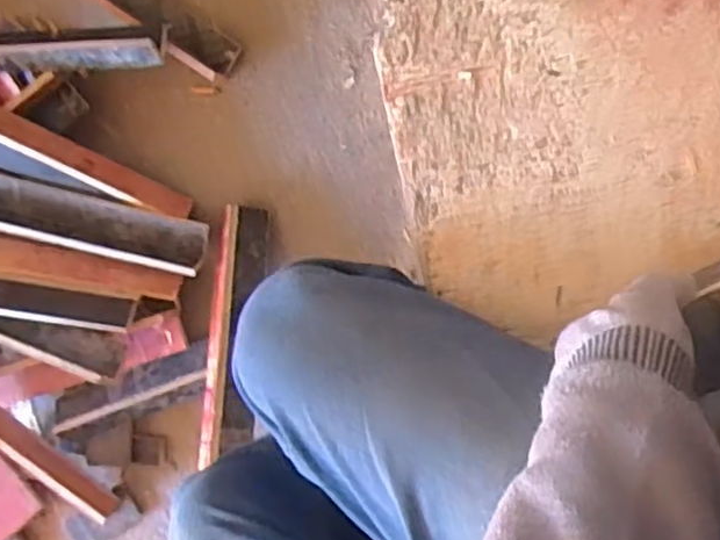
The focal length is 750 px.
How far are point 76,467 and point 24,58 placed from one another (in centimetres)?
59.7

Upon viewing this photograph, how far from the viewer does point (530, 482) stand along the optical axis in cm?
29.8

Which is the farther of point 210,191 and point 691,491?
point 210,191

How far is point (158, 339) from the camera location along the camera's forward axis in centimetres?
111.7

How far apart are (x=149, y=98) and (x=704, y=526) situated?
996mm

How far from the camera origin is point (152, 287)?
109.9 centimetres

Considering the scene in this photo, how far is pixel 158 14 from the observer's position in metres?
1.095

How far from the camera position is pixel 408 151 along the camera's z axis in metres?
0.457

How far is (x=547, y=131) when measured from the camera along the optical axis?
43.8 cm

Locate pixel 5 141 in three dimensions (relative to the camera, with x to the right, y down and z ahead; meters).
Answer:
(-0.473, -0.174, 1.040)

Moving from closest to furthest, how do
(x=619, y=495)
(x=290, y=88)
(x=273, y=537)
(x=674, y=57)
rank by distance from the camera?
(x=619, y=495) < (x=674, y=57) < (x=273, y=537) < (x=290, y=88)

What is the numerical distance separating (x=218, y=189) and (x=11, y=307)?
0.325 metres

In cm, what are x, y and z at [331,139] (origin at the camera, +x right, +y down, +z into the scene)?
(-4.1, -19.2, 110.5)

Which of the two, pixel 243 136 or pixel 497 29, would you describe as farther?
pixel 243 136

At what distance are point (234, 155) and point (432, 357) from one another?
77.6cm

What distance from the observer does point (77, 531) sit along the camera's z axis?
1.192 metres

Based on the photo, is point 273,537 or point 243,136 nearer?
point 273,537

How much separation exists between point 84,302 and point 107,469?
271mm

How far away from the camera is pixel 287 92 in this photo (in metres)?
1.104

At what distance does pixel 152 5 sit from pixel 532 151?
0.828m

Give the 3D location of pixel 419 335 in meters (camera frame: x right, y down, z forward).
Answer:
(0.034, 0.036, 0.417)

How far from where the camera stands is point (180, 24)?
1.094 metres

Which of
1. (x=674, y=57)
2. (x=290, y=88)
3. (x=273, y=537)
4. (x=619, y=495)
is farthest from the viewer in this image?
(x=290, y=88)
